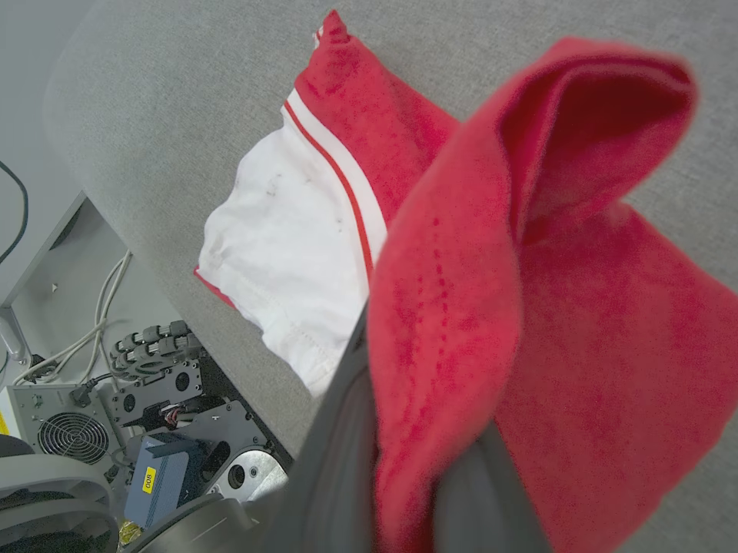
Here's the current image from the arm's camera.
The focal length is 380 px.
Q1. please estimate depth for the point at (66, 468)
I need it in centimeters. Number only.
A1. 26.7

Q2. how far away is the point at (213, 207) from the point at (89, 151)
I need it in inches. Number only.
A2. 7.7

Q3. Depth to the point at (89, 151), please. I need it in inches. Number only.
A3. 14.7

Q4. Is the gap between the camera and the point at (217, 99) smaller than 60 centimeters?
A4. Yes.

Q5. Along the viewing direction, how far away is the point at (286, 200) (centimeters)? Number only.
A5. 21.8

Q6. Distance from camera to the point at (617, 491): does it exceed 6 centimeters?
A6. Yes.

